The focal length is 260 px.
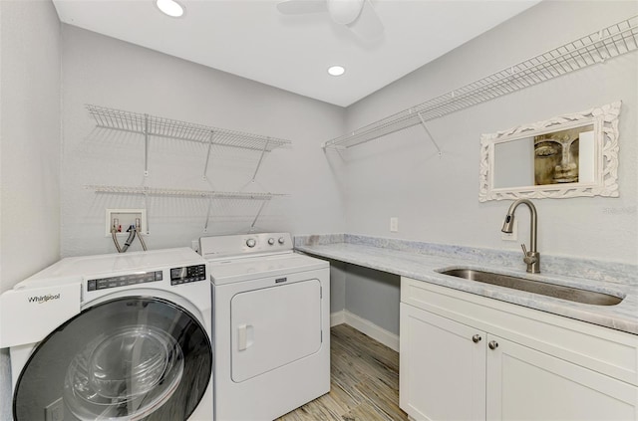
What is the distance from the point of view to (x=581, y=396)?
0.90 metres

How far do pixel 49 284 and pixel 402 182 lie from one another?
2.27m

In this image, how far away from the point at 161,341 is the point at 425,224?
6.20 ft

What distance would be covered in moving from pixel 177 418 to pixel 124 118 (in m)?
1.83

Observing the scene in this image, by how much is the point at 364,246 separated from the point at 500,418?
5.26ft

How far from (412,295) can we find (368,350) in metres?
1.13

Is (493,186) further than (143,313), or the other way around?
(493,186)

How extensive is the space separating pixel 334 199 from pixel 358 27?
1.68 meters

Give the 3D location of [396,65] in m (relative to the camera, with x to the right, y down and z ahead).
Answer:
(0.62, -1.17, 2.07)

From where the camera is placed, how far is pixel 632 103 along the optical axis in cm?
117

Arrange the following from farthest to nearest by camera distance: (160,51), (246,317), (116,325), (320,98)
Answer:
(320,98) > (160,51) > (246,317) > (116,325)

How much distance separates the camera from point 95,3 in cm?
147

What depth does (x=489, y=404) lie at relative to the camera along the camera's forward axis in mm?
1144

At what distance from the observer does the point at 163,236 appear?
1.92m

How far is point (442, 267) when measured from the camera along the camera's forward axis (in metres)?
1.62

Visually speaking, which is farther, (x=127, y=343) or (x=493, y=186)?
(x=493, y=186)

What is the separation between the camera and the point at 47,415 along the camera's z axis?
0.98 meters

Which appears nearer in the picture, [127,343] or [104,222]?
[127,343]

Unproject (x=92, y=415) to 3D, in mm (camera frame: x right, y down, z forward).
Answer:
(-962, 871, 1096)

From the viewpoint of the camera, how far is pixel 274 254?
85.8 inches

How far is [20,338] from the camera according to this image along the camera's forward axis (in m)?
0.92

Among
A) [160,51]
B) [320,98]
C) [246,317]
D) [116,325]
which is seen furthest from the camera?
[320,98]

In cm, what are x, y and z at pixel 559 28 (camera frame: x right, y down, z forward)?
(130, -98, 139)
